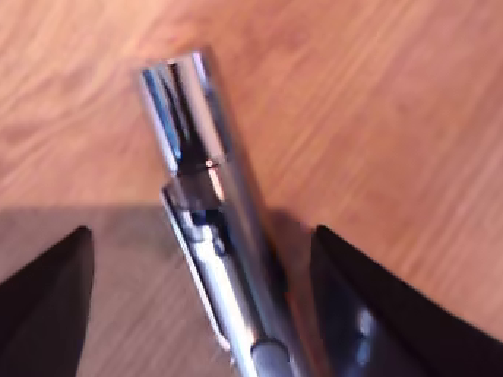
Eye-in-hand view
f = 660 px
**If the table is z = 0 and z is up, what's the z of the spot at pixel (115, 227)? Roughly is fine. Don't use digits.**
Zero millimetres

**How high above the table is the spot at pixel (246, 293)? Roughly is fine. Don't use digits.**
Fifteen millimetres

